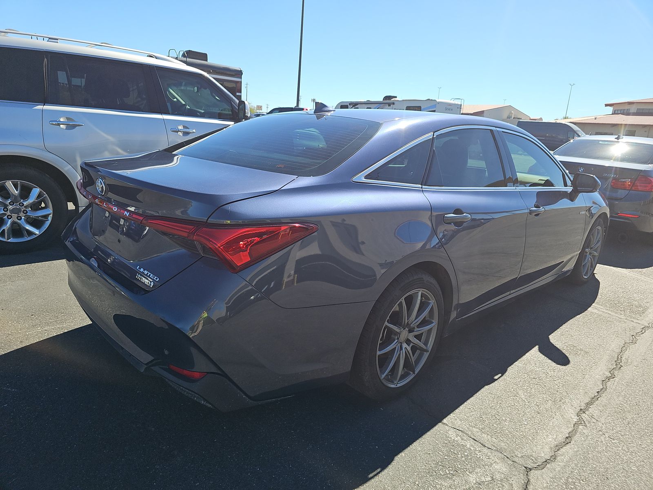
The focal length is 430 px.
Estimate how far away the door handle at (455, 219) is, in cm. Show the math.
Endpoints: (443, 219), (471, 218)
True span ≈ 13.8 cm
Span in the image = √((471 - 443)² + (219 - 218)²) = 28 px
Distance from the camera = focal length × true span / span in the image = 430 × 13.8 / 28 = 211.9 cm
